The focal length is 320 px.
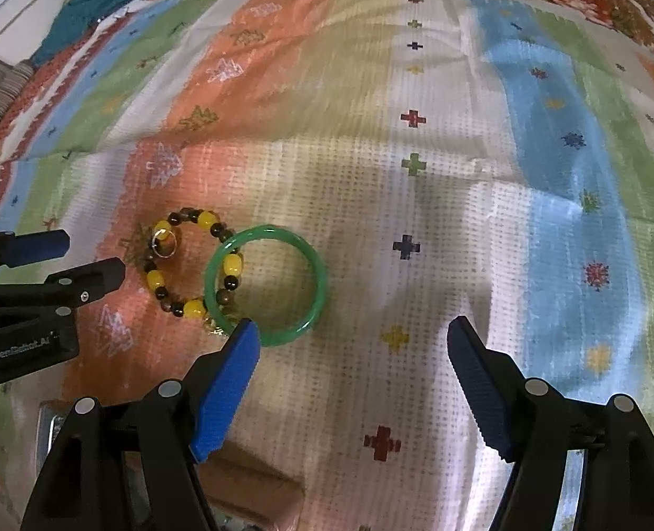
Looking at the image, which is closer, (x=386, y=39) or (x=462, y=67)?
(x=462, y=67)

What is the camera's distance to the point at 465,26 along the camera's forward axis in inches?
10.90

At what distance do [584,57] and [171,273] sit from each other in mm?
526

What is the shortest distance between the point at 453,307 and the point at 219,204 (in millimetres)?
169

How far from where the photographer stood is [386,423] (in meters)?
0.155

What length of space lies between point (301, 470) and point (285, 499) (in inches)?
0.80

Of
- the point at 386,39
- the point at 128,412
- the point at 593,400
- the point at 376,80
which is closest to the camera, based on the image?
the point at 128,412

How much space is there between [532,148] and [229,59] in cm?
30.5

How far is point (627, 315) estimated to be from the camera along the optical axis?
15.3 centimetres

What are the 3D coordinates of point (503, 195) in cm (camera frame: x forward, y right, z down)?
(18.4, 11.4, -4.5)

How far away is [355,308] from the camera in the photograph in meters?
0.183

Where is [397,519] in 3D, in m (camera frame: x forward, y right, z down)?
(0.128, 0.032, 0.134)

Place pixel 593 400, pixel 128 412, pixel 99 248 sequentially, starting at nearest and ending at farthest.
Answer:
1. pixel 128 412
2. pixel 593 400
3. pixel 99 248

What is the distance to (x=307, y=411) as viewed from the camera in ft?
0.544

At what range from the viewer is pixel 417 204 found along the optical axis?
0.643ft

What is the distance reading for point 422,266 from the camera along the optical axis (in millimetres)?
185

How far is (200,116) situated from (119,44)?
1.091 ft

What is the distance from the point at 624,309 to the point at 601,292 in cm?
2.7

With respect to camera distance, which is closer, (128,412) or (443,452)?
(128,412)

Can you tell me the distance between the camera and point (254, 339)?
4.68 inches

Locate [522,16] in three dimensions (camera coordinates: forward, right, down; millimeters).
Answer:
(291, 268, -351)

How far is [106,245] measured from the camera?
214 mm

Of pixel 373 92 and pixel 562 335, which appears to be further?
pixel 373 92
